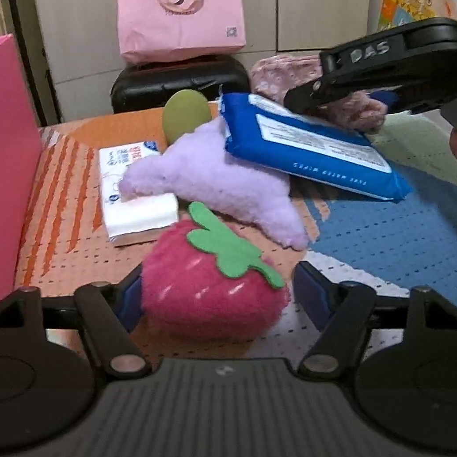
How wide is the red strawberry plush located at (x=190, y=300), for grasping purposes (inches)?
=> 2.3 inches
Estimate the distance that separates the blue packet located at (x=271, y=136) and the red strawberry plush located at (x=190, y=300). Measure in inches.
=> 3.9 inches
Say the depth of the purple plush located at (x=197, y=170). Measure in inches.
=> 6.9 inches
